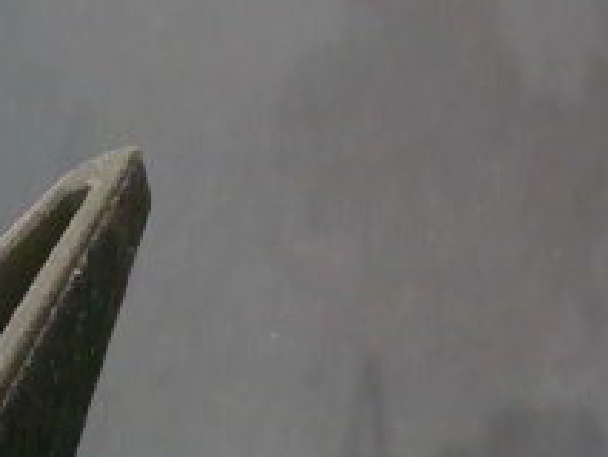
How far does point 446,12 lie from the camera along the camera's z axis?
1.181ft

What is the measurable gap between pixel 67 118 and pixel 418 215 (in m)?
0.147

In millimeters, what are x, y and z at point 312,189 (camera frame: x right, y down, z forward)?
(4, -15, 362)

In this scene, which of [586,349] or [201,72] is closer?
[586,349]

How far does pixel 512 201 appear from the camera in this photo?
0.344 metres

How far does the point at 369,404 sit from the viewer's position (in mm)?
346

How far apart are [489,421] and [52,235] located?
255 millimetres

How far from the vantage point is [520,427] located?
33.2cm

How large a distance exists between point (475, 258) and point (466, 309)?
20 millimetres

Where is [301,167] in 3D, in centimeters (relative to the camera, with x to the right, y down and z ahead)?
(0.0, -2.4, 36.4)

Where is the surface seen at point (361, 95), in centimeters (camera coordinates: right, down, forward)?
(2.3, -5.2, 36.3)

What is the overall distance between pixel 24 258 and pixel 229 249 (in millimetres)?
260

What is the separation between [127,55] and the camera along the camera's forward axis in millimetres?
385

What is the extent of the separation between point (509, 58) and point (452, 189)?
2.22 inches

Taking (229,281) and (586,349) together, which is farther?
(229,281)

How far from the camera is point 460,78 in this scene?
35.5 centimetres

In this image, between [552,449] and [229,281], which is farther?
[229,281]

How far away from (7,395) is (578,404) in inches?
10.90

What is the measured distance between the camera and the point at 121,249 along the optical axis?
0.119 m

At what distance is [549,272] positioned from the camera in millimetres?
337

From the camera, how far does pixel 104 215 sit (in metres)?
0.112
